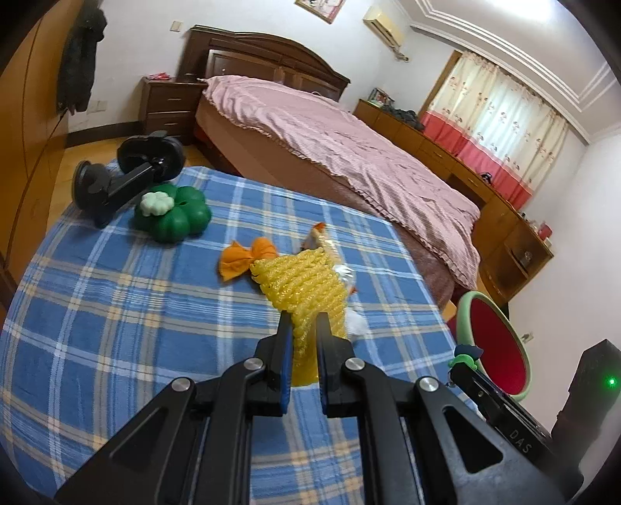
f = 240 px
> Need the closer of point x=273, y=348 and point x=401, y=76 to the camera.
Point x=273, y=348.
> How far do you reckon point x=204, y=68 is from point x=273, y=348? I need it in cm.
210.9 cm.
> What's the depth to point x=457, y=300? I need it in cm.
77.2 cm.
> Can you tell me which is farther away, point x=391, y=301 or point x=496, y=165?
Point x=496, y=165.
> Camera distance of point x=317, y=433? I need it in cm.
15.6 cm.
